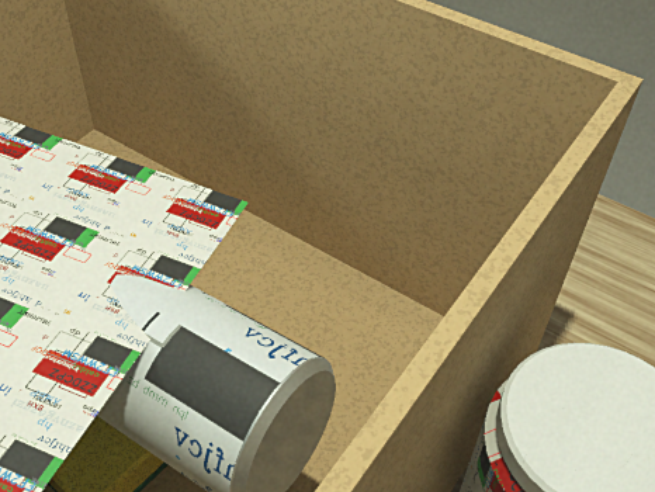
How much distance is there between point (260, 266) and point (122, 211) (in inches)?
7.16

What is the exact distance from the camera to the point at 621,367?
352 mm

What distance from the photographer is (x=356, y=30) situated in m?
0.433

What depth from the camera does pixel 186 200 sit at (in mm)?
413

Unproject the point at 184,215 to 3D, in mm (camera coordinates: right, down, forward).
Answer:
(-72, -15, 404)

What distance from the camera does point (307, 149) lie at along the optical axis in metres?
0.520

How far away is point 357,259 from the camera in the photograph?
56.2 centimetres

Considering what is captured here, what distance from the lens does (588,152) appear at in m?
0.333

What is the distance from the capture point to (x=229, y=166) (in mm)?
582

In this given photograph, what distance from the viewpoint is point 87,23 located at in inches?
22.57

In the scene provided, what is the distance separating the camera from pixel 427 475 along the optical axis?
355 mm

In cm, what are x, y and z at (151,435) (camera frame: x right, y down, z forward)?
(-7.4, 8.0, 34.0)

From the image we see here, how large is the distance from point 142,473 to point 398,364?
0.565 feet

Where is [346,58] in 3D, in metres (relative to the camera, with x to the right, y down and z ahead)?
(0.011, -0.105, 0.450)

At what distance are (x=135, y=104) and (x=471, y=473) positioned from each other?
0.375 metres
